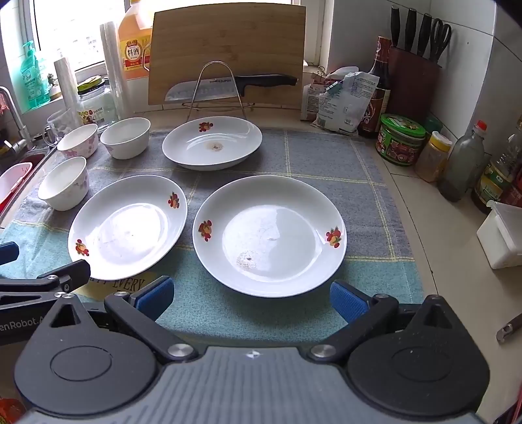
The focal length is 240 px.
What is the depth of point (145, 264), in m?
0.269
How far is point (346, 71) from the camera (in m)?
0.457
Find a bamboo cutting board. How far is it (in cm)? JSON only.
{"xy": [254, 37], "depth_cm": 41.4}
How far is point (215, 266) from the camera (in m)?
0.261
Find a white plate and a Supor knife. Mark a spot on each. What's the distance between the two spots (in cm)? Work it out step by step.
White plate: pixel (269, 245), depth ≈ 29.9 cm
Supor knife: pixel (212, 89), depth ≈ 46.8 cm
Offset across the image ≈ 33.6 cm
Depth offset = 46.8 - 29.9 = 16.9 cm
Total distance = √(offset across the image² + depth offset²) = √(33.6² + 16.9²) = 37.6 cm
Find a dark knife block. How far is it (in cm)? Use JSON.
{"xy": [414, 75], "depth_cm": 36.9}
